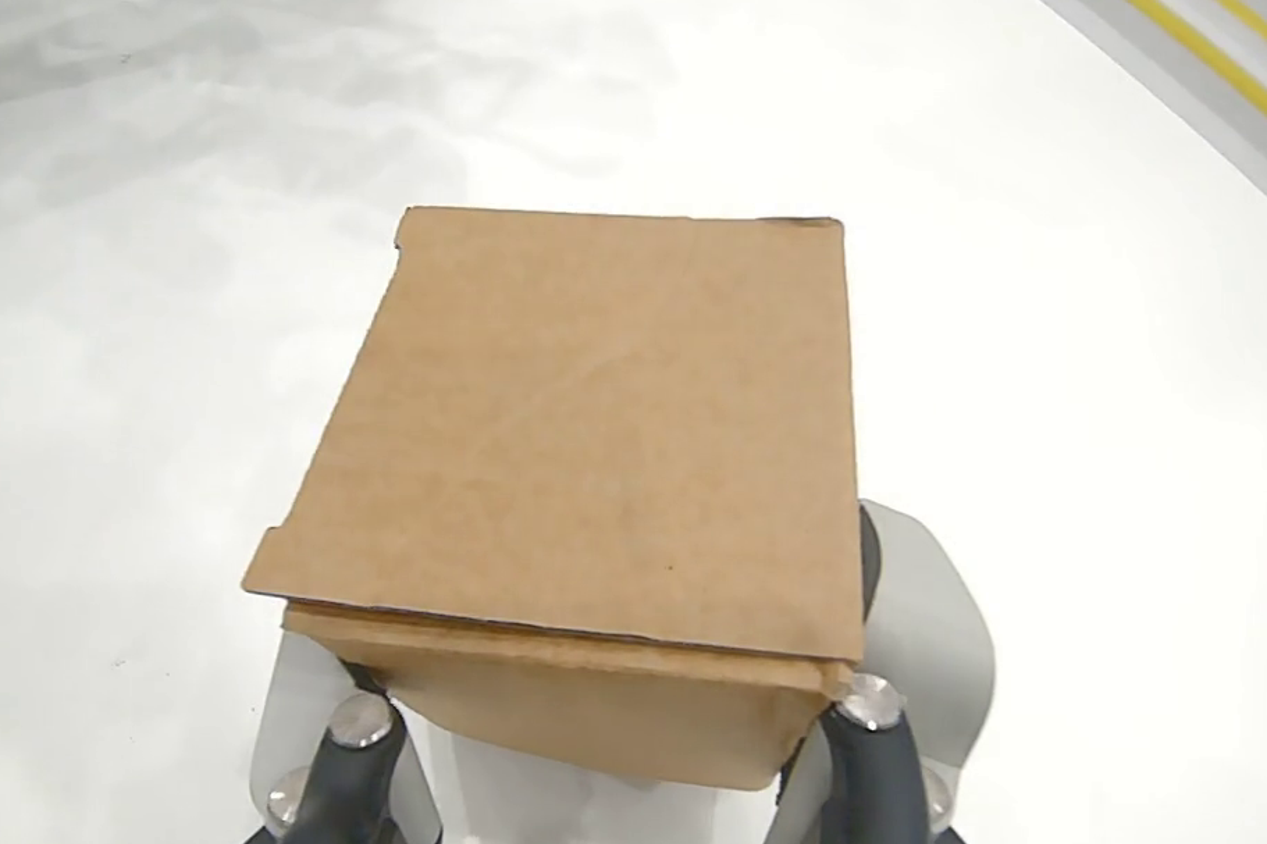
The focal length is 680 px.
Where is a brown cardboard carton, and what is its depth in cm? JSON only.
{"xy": [591, 447], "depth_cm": 9.4}
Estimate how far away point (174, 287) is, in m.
0.220
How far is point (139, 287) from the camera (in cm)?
21.9
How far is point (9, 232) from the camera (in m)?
0.222
